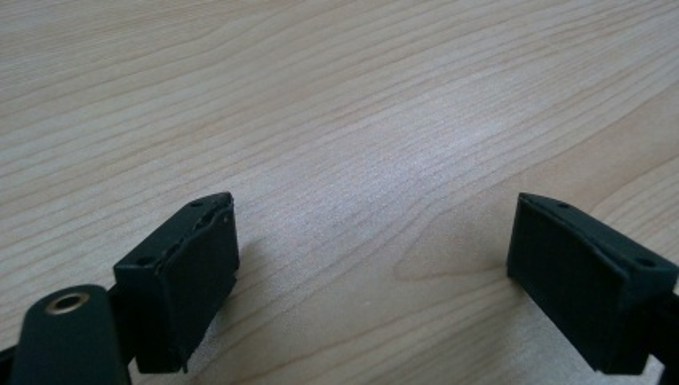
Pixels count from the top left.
What's the range from the camera to pixel (34,265)?
Answer:
about 103 millimetres
depth of pixel (265,241)
Answer:
about 107 millimetres
Quick one: depth of pixel (319,226)?
Answer:
about 109 millimetres
From where this photo was taken, how far away is pixel (586,66)?
Answer:
about 142 millimetres
